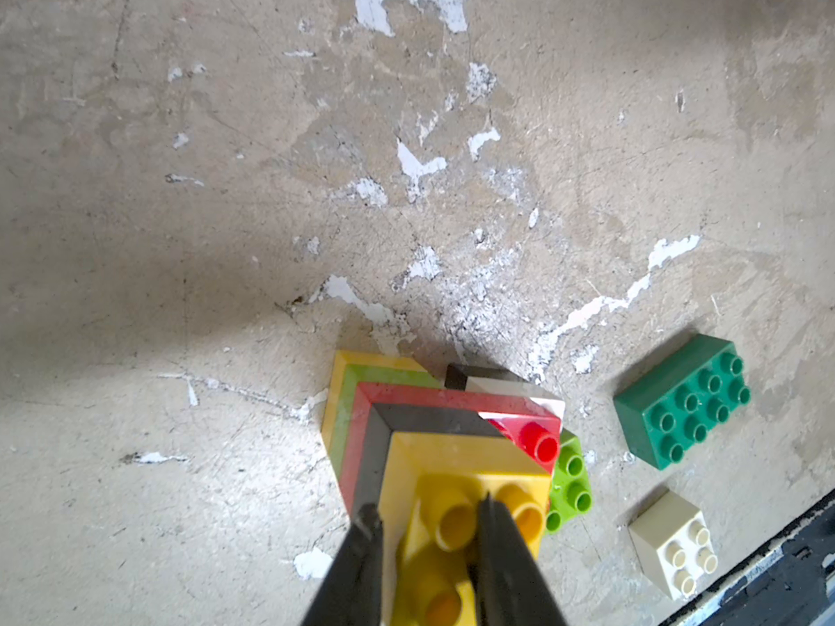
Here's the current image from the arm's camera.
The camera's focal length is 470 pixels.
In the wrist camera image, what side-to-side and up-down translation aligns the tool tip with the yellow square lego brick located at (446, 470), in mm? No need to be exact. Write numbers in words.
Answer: right by two millimetres / up by fourteen millimetres
